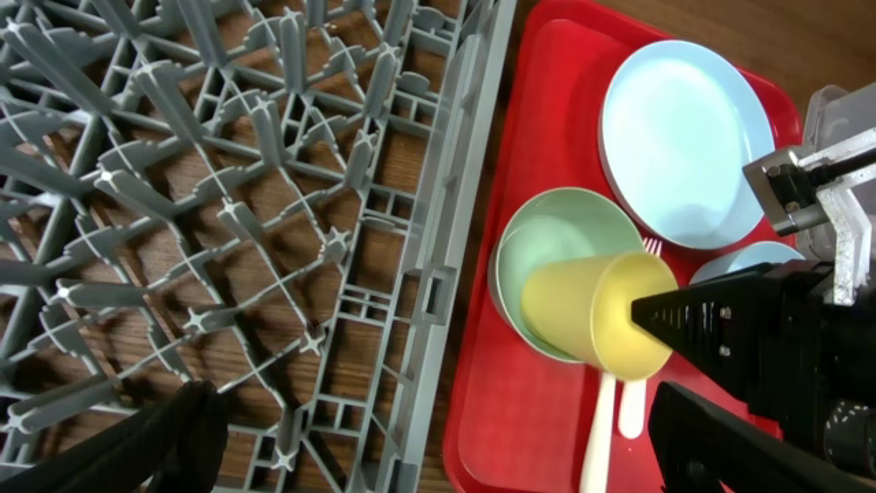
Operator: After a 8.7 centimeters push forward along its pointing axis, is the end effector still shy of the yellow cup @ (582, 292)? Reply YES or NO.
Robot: YES.
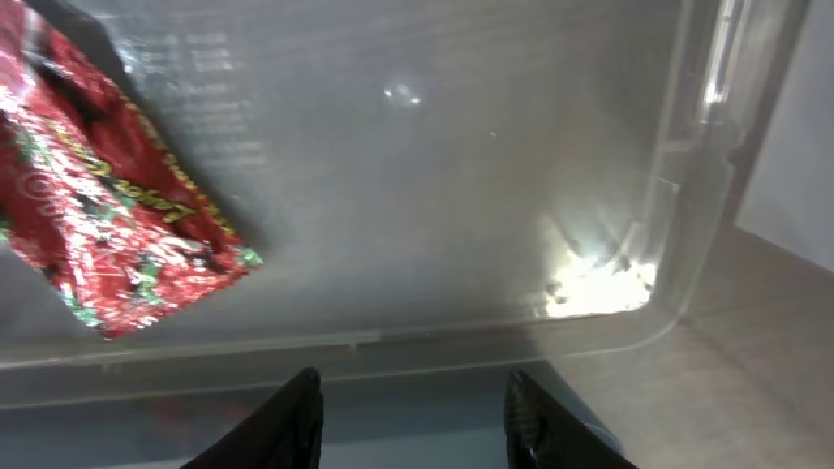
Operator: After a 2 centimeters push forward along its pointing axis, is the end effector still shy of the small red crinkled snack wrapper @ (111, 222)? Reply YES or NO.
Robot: YES.
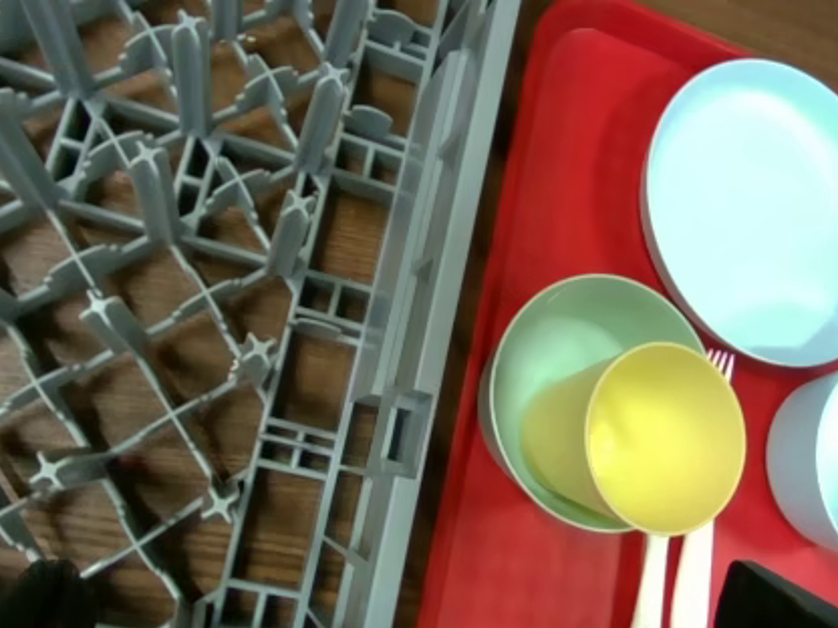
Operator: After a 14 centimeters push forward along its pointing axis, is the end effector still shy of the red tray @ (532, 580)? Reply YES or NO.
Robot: YES.
